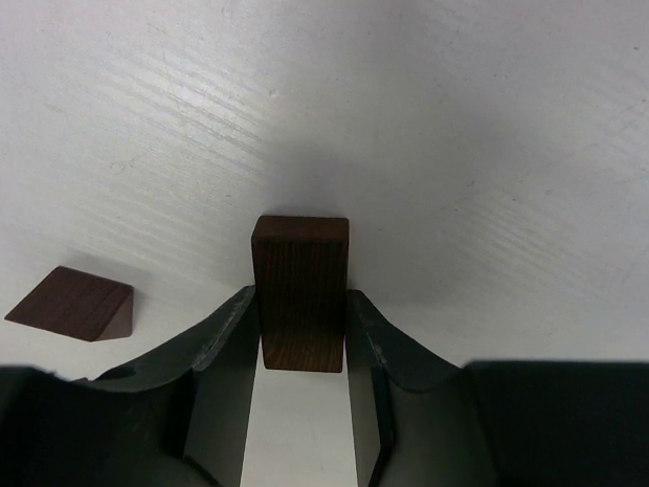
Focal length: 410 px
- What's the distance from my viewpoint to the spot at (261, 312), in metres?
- Depth: 0.14 metres.
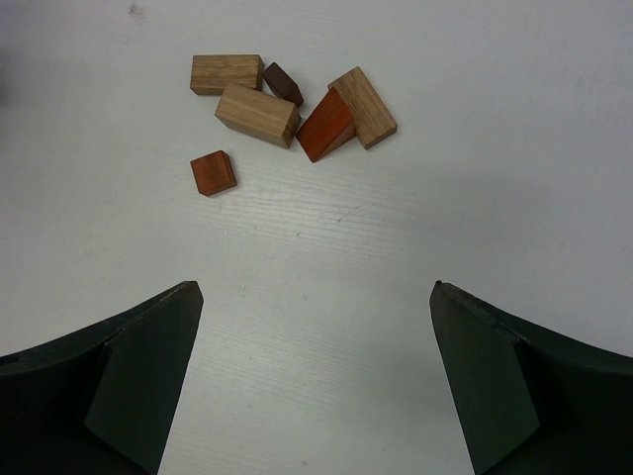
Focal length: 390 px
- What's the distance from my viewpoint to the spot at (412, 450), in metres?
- Depth: 0.30 metres.
